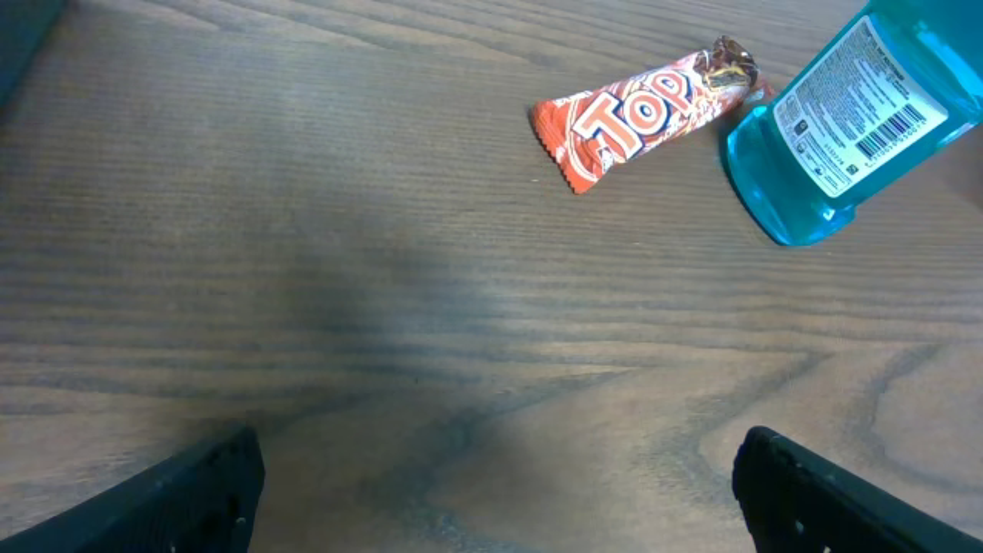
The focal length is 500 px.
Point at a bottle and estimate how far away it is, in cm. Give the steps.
Position in the image: (882, 100)
Edge pixels: (823, 51), (912, 166)
Apparent span = sqrt((912 - 823)^2 + (166 - 51)^2) = 145 px
Actual span ≈ 6.5 cm
Depth = focal length * actual span / apparent span = 500 * 6.5 / 145 = 22.4 cm
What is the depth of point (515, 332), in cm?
20.8
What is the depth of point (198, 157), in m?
0.205
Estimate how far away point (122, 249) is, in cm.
18.1
